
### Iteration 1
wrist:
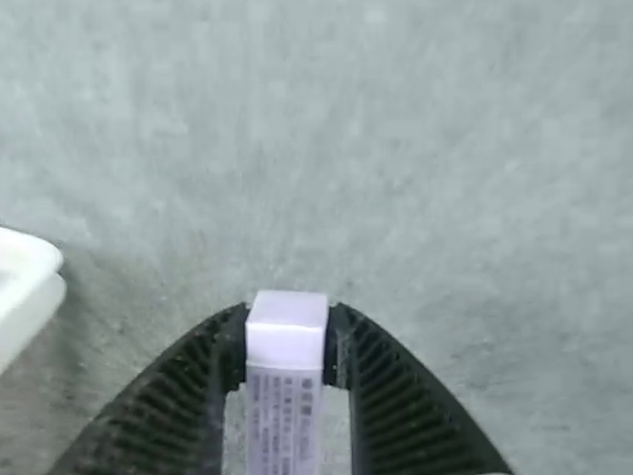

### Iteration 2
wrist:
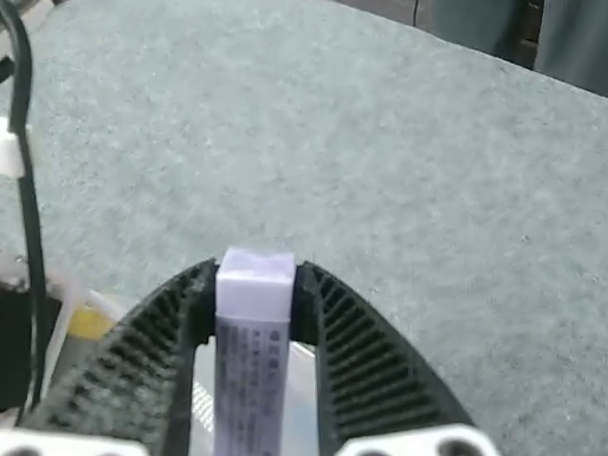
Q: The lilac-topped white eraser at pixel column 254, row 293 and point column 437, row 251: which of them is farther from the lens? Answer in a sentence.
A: The farther one is point column 437, row 251.
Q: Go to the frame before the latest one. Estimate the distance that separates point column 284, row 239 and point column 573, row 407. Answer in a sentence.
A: The distance is about 15.8 cm.
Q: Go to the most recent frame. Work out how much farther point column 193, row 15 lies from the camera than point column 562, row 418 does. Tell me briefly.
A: Roughly 20.3 cm.
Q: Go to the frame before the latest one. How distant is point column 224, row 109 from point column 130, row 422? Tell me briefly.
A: Estimated: 18.0 cm.
